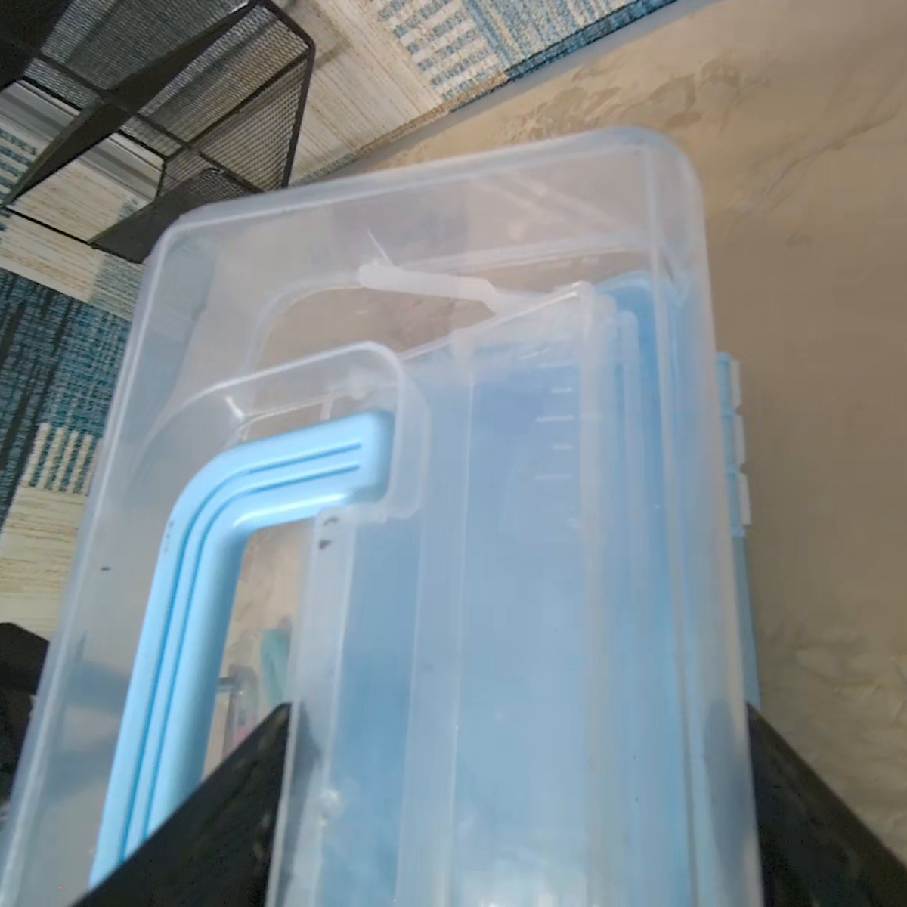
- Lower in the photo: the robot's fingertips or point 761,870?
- Point 761,870 is lower in the photo.
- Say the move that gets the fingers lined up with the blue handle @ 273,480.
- Needs 45 mm left and 37 mm up to point at the blue handle @ 273,480.
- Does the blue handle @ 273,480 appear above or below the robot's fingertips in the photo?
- In the photo, the blue handle @ 273,480 is above the robot's fingertips.
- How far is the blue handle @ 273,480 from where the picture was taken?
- About 100 mm from the camera.
